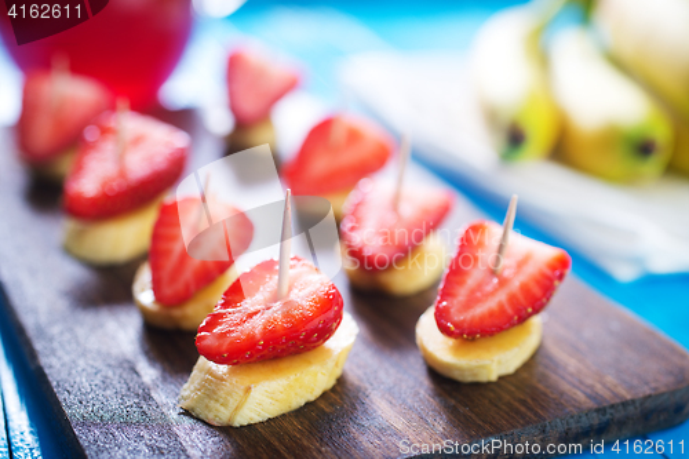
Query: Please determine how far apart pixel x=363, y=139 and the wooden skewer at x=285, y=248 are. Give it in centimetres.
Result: 9.9
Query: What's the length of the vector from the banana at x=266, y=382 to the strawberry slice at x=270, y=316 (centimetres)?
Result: 1.5
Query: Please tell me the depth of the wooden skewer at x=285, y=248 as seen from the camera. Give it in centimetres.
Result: 23.2
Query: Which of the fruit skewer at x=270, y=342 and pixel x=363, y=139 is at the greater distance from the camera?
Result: pixel x=363, y=139
